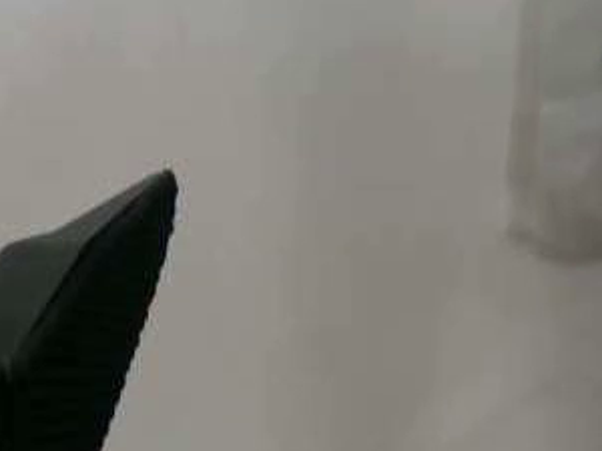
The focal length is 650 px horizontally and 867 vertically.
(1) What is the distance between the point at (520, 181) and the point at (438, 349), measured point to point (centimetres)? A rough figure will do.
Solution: Straight line: 12 cm.
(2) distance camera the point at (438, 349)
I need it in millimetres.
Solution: It's about 518 mm away.
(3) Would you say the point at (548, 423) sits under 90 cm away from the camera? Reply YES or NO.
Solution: YES.
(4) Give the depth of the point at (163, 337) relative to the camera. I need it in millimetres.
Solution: I'd say 524 mm.
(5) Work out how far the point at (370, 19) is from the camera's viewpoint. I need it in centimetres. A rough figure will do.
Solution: Roughly 44 cm from the viewpoint.
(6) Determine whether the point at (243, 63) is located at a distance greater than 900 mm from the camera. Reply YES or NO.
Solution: NO.
